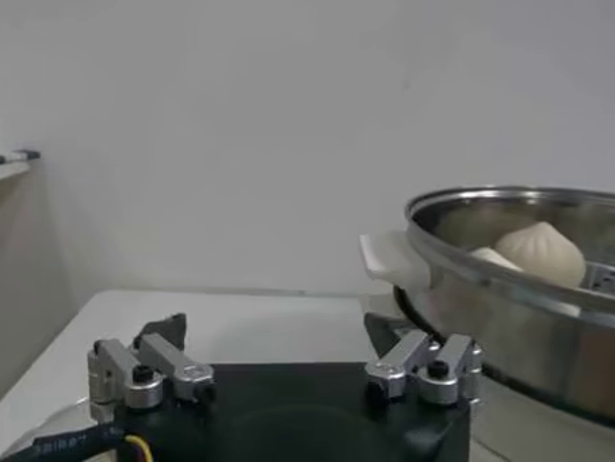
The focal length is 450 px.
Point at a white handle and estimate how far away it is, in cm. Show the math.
Position in the image: (394, 264)
Opposite edges: (366, 267), (422, 258)
Size in the image = √((422 − 366)² + (267 − 258)²) = 57 px
Physical size ≈ 4.1 cm
Depth = focal length × physical size / size in the image = 450 × 4.1 / 57 = 32.4 cm
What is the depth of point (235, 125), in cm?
65.0
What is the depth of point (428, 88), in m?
0.610
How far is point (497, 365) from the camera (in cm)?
27.0
